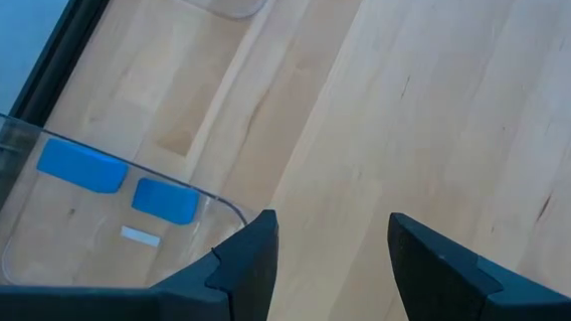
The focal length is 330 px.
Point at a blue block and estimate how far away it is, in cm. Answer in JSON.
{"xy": [72, 162], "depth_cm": 29.3}
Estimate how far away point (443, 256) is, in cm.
7.2
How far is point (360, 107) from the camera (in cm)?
32.5
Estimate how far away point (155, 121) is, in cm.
32.8
